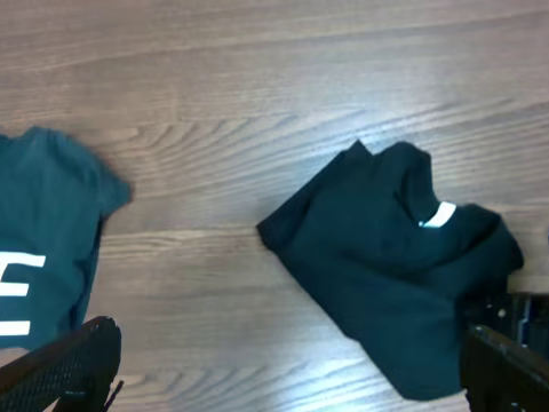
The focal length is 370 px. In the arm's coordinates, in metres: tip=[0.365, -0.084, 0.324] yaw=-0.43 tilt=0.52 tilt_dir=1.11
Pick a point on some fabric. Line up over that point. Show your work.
Fabric: pixel (389, 272)
Spot straight below the gripper: (286, 257)
Error right in the picture ≈ 0.109 m
Error up in the picture ≈ -0.015 m
Picture right, in the arm's axes = (cos(yaw), sin(yaw)) = (cos(-0.43), sin(-0.43)) = (0.909, -0.417)
Picture up, in the arm's axes = (-sin(yaw), cos(yaw)) = (0.417, 0.909)
Move = error right × picture right + error up × picture up = 0.109 × (0.909, -0.417) + (-0.015) × (0.417, 0.909) = (0.093, -0.059) m
Target = tip + move = (0.365, -0.084) + (0.093, -0.059) = (0.458, -0.143) m
Distance to move = √(0.093² + (-0.059)²) = 0.110 m
Lined up before the move (within 0.02 m)? 0.110 ≥ 0.02, so no
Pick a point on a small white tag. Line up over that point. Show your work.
Small white tag: pixel (440, 218)
Spot straight below the gripper: (286, 257)
Error right in the picture ≈ 0.165 m
Error up in the picture ≈ 0.044 m
Picture right, in the arm's axes = (cos(yaw), sin(yaw)) = (cos(-0.43), sin(-0.43)) = (0.909, -0.417)
Picture up, in the arm's axes = (-sin(yaw), cos(yaw)) = (0.417, 0.909)
Move = error right × picture right + error up × picture up = 0.165 × (0.909, -0.417) + 0.044 × (0.417, 0.909) = (0.168, -0.029) m
Target = tip + move = (0.365, -0.084) + (0.168, -0.029) = (0.533, -0.113) m
Distance to move = √(0.168² + (-0.029)²) = 0.170 m
Lined up before the move (within 0.02 m)? 0.170 ≥ 0.02, so no
